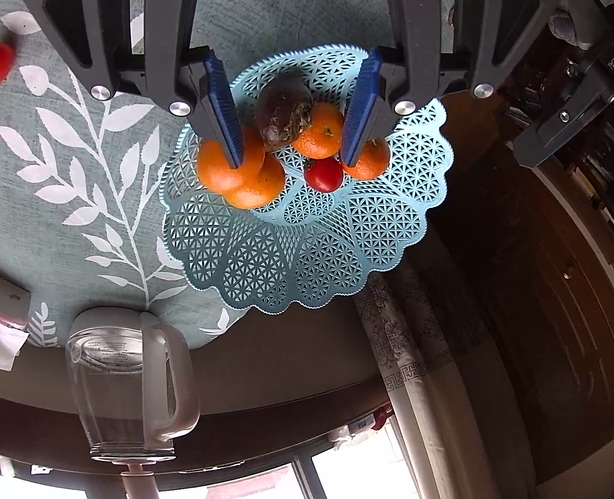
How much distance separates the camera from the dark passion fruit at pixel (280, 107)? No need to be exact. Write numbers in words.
Twelve centimetres.

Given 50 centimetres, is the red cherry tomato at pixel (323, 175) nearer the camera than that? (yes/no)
Yes.

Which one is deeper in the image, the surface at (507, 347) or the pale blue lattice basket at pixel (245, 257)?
The surface at (507, 347).

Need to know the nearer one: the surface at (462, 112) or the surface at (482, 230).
The surface at (462, 112).

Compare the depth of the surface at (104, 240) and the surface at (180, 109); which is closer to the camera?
The surface at (180, 109).

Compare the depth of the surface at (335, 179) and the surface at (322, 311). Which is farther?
The surface at (322, 311).

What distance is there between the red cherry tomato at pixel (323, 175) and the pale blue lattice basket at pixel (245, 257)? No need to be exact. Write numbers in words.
Ten centimetres.

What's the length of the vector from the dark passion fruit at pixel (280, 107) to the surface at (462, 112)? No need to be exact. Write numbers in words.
One hundred forty-eight centimetres.

